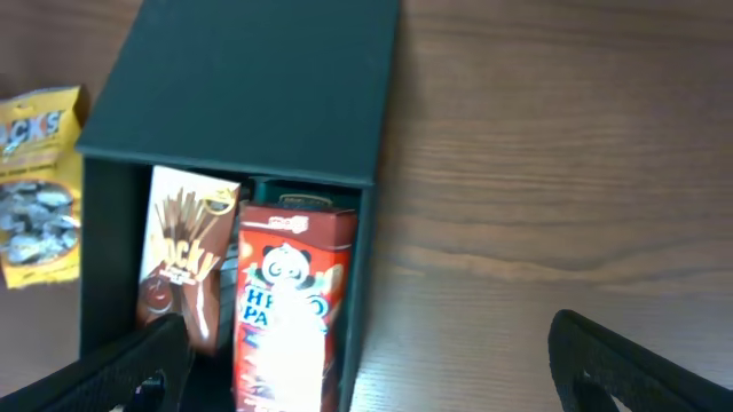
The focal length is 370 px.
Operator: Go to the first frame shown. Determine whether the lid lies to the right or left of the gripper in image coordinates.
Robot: left
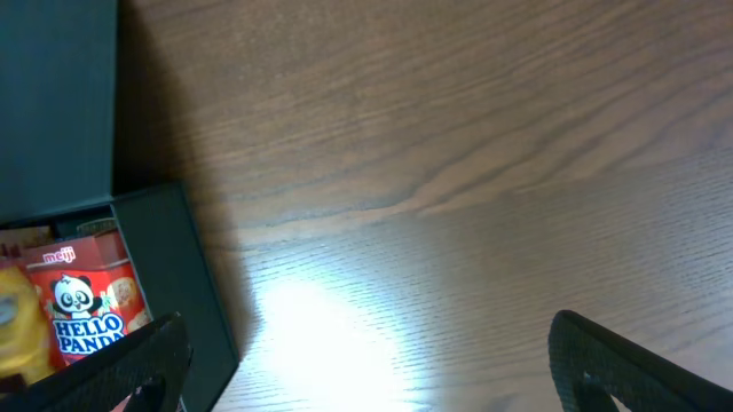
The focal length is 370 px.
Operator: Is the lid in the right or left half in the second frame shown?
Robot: left
